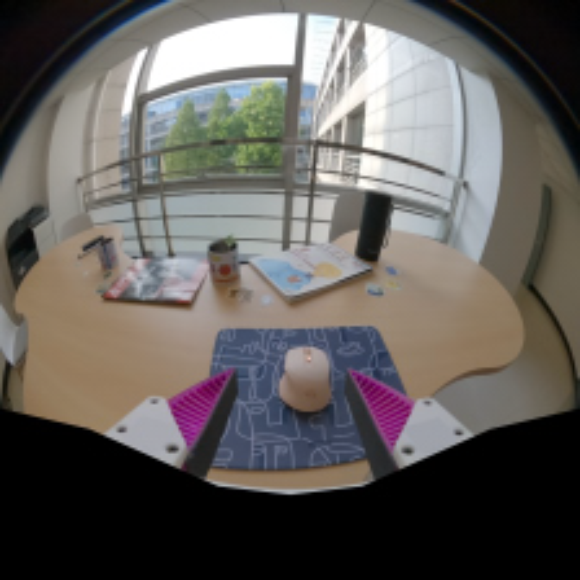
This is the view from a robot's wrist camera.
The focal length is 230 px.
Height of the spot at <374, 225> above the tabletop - 0.113 m.
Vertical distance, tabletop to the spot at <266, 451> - 0.000 m.
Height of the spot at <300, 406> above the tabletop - 0.023 m.
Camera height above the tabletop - 0.299 m.
